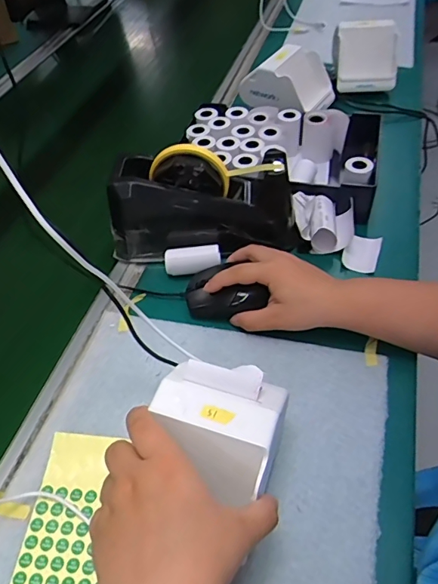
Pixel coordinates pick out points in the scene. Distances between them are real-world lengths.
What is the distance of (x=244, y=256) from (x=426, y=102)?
1.599 m

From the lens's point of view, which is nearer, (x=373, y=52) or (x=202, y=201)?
(x=202, y=201)

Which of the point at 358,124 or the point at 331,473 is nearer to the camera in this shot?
the point at 331,473

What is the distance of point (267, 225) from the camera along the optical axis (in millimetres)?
501

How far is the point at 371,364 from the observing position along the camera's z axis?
0.419 metres

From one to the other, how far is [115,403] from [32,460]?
0.082 m

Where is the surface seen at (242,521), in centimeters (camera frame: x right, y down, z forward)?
(1.4, 13.4, 26.5)

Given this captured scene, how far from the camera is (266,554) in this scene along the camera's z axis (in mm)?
332

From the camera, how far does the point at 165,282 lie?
0.518 m

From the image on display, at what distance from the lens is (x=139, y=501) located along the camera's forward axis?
10.04 inches

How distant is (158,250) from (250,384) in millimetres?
250

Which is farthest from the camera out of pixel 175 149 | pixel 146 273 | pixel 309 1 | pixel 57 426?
pixel 309 1

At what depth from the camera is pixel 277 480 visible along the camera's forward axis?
362 mm

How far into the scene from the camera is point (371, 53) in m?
0.727

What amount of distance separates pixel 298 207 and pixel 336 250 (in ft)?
0.218

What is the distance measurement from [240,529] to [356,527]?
4.93 inches

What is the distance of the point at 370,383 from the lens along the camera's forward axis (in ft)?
1.343

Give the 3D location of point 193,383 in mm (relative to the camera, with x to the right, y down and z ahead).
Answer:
(-18, 66, 328)

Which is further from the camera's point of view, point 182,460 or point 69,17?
point 69,17

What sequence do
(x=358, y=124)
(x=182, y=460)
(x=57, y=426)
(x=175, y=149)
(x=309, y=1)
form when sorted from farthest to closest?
(x=309, y=1)
(x=358, y=124)
(x=175, y=149)
(x=57, y=426)
(x=182, y=460)

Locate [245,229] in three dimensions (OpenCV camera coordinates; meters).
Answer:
(0.029, -0.069, 0.505)

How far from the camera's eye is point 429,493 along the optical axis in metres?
0.469

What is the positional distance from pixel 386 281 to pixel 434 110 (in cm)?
164.1
